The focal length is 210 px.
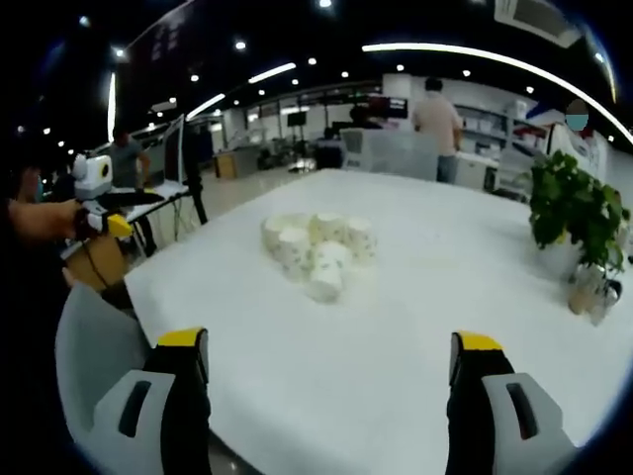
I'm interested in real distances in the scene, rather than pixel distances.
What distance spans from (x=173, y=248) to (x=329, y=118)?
539.5 centimetres

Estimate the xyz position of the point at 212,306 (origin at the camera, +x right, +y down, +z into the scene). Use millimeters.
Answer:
(-211, 121, 333)

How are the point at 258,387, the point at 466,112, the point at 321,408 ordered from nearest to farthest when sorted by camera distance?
the point at 321,408 < the point at 258,387 < the point at 466,112

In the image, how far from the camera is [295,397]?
200 millimetres

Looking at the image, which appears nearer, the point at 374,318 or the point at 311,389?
the point at 311,389

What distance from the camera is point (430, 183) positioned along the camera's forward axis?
95.4 cm

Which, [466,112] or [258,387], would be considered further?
[466,112]

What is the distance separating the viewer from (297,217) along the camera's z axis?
1.480 feet

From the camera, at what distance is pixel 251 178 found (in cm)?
472.9

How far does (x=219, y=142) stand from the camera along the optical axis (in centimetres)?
479.0

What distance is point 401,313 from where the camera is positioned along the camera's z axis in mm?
306

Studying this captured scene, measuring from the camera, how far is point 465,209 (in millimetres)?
658

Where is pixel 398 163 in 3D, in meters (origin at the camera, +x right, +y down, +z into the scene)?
(0.401, -0.432, 1.075)

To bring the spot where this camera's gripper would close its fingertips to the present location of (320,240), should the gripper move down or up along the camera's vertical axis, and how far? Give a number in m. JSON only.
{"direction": "up", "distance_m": 0.055}

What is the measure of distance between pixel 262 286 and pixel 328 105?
18.462ft

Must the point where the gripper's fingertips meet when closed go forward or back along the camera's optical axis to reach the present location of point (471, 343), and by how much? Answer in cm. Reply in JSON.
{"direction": "back", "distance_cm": 5.2}

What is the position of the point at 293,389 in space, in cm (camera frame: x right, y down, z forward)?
(-4.1, 18.3, 20.9)

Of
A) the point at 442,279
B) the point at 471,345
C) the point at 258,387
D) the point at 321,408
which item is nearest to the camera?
the point at 471,345

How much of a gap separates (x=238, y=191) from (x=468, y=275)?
4243 millimetres

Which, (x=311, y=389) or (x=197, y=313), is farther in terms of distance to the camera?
(x=197, y=313)

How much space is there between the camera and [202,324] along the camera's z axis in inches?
11.63

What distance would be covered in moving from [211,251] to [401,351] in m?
0.497

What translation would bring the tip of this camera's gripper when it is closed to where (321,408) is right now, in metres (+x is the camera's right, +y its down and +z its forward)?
(-0.017, 0.139, 0.059)

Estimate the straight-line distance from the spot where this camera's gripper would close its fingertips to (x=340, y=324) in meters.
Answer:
0.186

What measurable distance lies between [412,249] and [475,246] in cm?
18.5

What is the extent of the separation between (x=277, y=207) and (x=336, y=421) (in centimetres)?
67.9

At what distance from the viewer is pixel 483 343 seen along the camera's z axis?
72 millimetres
